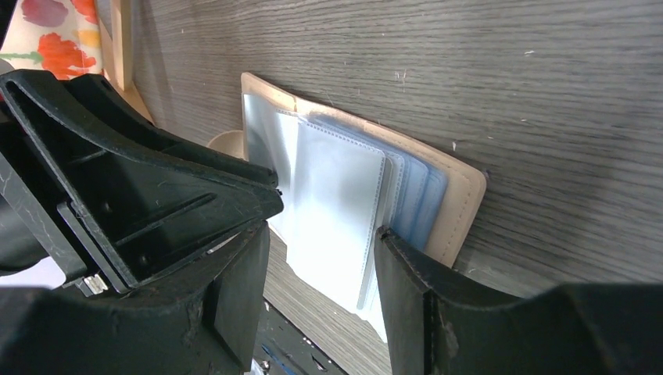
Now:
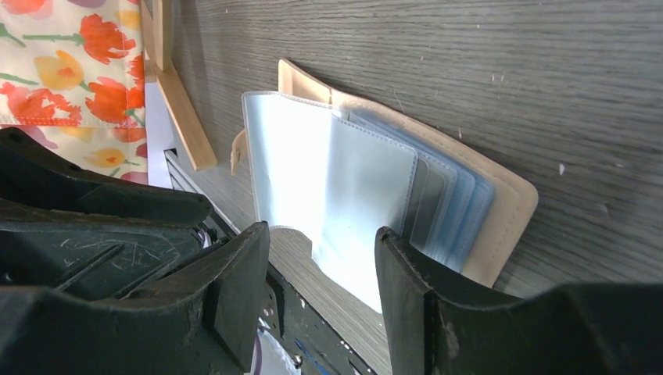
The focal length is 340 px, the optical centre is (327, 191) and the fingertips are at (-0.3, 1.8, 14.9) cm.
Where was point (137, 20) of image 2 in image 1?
[97, 39]
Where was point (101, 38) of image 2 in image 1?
[60, 56]
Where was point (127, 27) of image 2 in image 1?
[86, 46]
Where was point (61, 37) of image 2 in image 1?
[18, 56]
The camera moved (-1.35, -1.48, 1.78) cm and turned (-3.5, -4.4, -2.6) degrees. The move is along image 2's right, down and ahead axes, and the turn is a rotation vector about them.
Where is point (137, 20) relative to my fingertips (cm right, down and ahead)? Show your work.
Match in image 1: (97, 39)
Lens distortion: small
Corrected for the turn = (97, 39) rotated by (3.5, 4.4, 2.6) degrees = (134, 12)
Disparity in y = 12 - 20 = -8 px, too small to triangulate
Estimated depth ≈ 25.5 cm
Right of the camera ≈ -14.4 cm
Down from the camera ≈ -13.1 cm
Offset = (right, down, depth) - fingertips = (-14.4, -13.1, 25.5) - (-0.3, 1.8, 14.9) = (-14.1, -14.9, 10.6) cm
Between the fingers? no
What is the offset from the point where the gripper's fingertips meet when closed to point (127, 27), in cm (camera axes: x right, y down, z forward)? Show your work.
Match in image 1: (86, 46)
Lens distortion: small
Corrected for the turn = (86, 46) rotated by (3.5, 4.4, 2.6) degrees = (124, 19)
Disparity in y = 19 - 27 = -8 px, too small to triangulate
Estimated depth ≈ 25.1 cm
Right of the camera ≈ -15.0 cm
Down from the camera ≈ -12.3 cm
Offset = (right, down, depth) - fingertips = (-15.0, -12.3, 25.1) - (-0.3, 1.8, 14.9) = (-14.7, -14.1, 10.2) cm
Between the fingers? no
